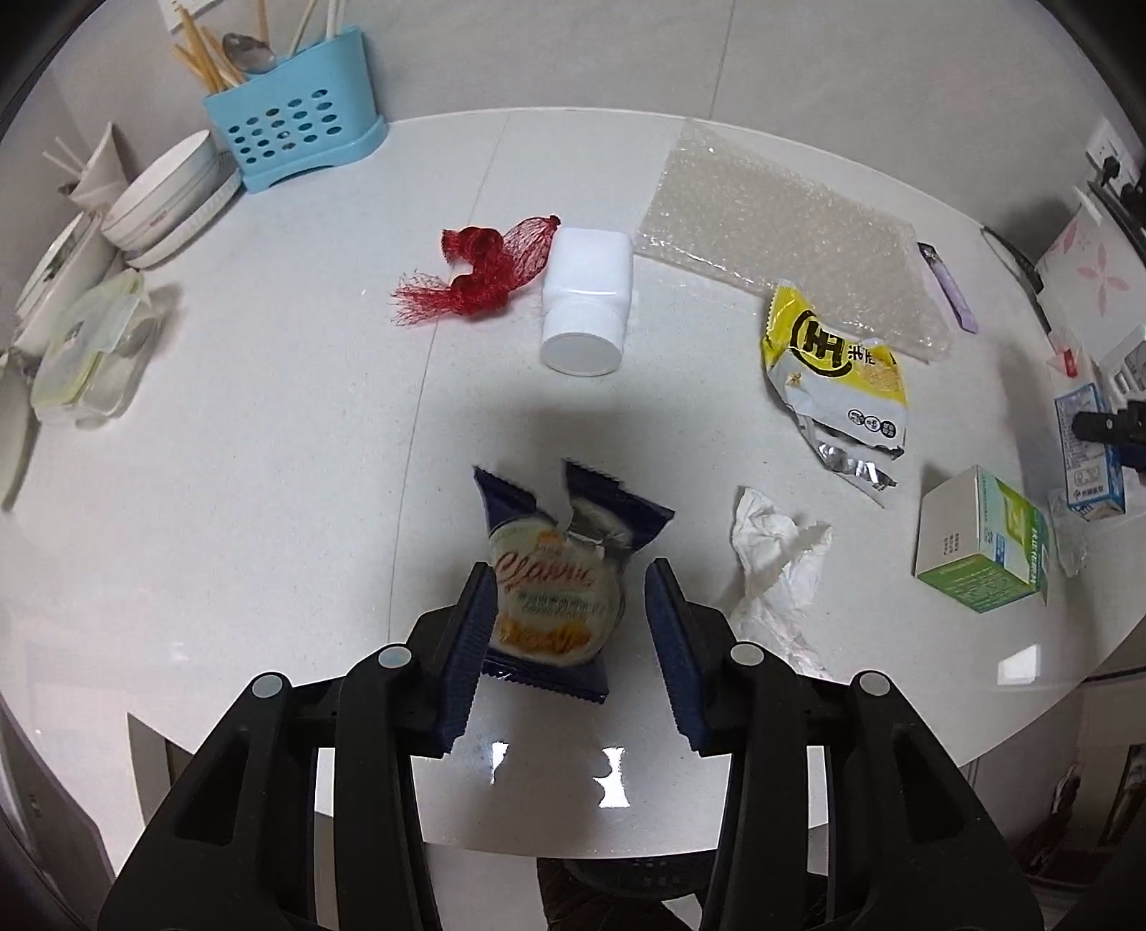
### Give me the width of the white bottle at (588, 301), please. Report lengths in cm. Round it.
Somewhere near 4 cm.

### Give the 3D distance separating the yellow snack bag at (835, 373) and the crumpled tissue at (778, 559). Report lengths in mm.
~117 mm

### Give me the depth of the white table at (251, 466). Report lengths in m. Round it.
Maybe 0.20 m.

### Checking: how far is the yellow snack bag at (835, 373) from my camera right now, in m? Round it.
The camera is 0.21 m from the yellow snack bag at (835, 373).

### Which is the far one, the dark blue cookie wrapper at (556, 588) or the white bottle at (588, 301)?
The white bottle, by depth.

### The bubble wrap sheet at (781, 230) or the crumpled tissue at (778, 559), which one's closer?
Looks like the crumpled tissue.

